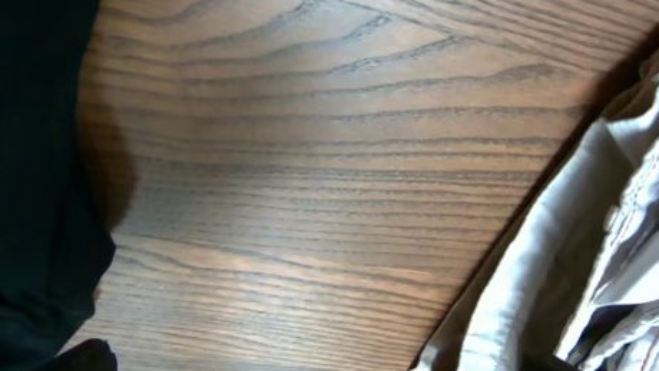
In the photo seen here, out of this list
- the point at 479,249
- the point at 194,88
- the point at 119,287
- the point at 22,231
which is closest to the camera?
the point at 22,231

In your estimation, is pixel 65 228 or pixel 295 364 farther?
pixel 295 364

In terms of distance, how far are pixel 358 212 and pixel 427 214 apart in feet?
0.12

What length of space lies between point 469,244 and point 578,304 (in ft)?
0.21

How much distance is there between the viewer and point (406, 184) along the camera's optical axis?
0.759 ft

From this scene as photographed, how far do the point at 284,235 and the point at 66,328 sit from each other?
11.0 centimetres

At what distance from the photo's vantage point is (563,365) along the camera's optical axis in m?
0.08

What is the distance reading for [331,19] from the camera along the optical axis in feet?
0.64

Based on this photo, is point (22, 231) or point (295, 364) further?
point (295, 364)

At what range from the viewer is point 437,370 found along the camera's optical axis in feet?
0.91

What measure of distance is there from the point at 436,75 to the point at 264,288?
13.5cm

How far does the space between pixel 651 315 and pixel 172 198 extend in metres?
0.25

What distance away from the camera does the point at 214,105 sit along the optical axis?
200 millimetres

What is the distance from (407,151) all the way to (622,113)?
0.341ft

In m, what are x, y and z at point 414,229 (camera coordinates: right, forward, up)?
(0.044, 0.242, -0.023)

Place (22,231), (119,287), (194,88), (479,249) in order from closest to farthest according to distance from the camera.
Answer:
(22,231), (194,88), (119,287), (479,249)

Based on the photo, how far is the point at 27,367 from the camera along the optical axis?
207mm

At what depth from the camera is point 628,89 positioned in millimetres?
230

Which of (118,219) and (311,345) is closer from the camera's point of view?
(118,219)

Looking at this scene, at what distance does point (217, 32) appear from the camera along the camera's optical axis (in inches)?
7.44

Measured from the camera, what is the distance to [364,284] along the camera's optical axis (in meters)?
0.25

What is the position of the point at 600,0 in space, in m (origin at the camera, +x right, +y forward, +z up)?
(0.122, 0.212, 0.083)

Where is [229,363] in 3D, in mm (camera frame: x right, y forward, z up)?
(-56, 256, -99)
